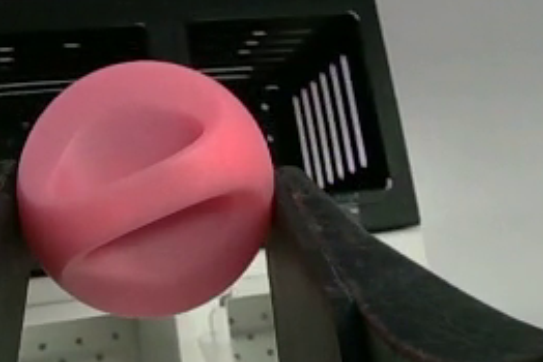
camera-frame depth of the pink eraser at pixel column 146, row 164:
5.0 inches
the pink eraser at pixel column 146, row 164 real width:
1.6 inches
